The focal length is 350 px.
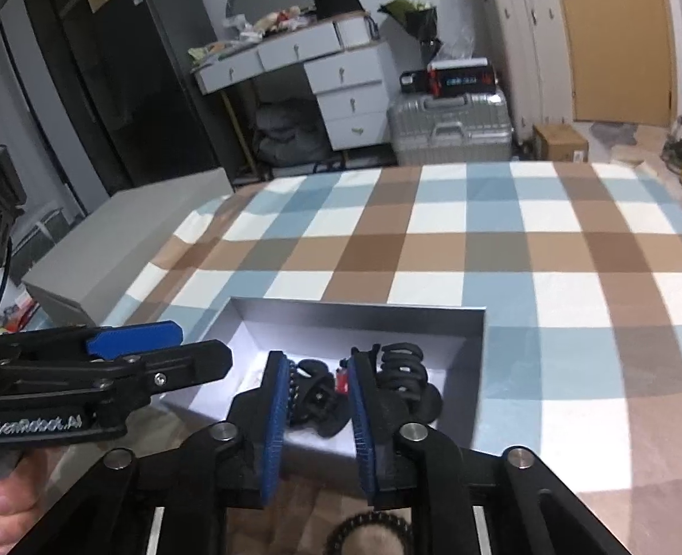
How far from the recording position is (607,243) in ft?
0.91

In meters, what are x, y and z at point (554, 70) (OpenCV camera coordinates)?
(0.884, -0.827, 1.059)

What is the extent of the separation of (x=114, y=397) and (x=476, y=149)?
1368 millimetres

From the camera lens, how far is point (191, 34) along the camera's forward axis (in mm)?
1569

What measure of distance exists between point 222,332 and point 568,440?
0.25 metres

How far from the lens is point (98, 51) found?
149.8 centimetres

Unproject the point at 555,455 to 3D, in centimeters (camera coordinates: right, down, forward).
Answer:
(13.0, 10.6, 16.3)

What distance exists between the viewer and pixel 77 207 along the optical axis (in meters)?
2.58

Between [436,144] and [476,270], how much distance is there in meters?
1.10

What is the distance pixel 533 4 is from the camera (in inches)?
35.47

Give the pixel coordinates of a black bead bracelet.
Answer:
(370, 553)

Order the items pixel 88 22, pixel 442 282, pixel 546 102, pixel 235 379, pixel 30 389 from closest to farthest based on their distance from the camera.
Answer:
pixel 30 389 → pixel 235 379 → pixel 442 282 → pixel 546 102 → pixel 88 22

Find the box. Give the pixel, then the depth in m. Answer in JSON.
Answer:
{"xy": [360, 318], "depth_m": 0.224}

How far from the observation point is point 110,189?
2395 millimetres

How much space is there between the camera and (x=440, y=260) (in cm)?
32.8

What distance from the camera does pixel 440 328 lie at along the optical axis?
0.21 m

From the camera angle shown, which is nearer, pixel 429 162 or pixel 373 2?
pixel 429 162

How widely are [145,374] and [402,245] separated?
0.948ft

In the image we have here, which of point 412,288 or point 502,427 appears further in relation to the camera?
point 412,288
